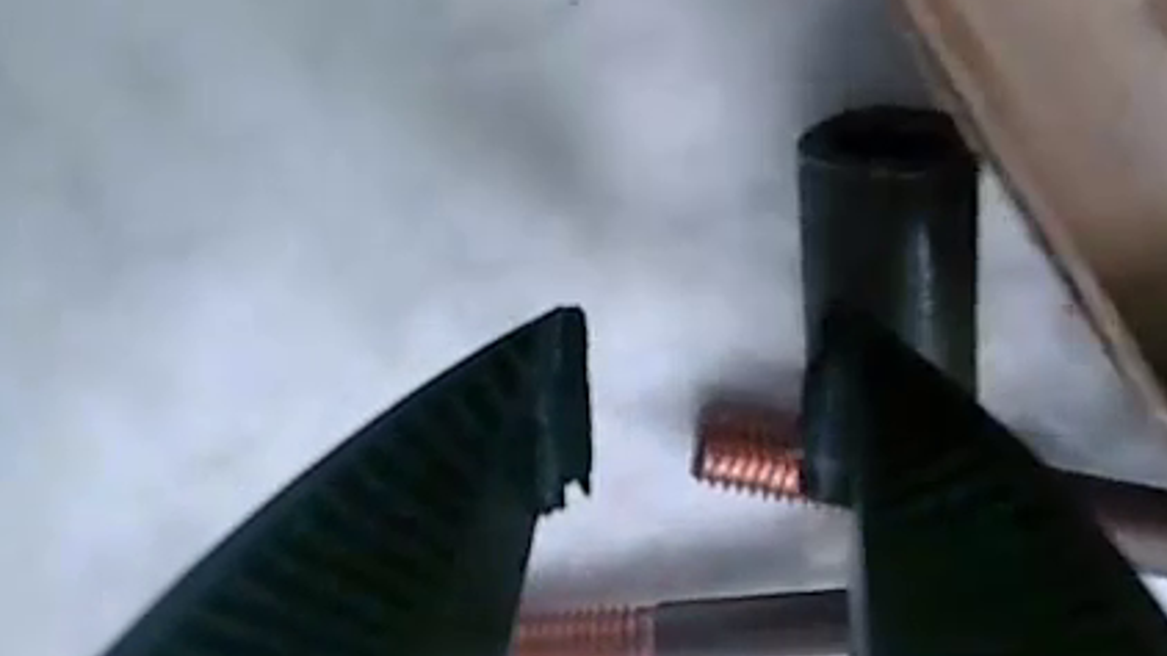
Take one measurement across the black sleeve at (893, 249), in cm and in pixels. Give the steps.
Real span ≈ 1.7 cm
Edge pixels: (803, 249), (977, 249)
Span in the image = 977 − 803 = 174 px
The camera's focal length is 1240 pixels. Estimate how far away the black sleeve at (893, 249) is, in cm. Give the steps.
Depth = focal length × real span ÷ span in the image = 1240 × 1.7 ÷ 174 = 12.1 cm
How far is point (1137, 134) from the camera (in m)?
0.133
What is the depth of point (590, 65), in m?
0.130
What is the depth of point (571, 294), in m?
0.138
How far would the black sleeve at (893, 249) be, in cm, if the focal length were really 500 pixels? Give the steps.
Depth = focal length × real span ÷ span in the image = 500 × 1.7 ÷ 174 = 4.9 cm
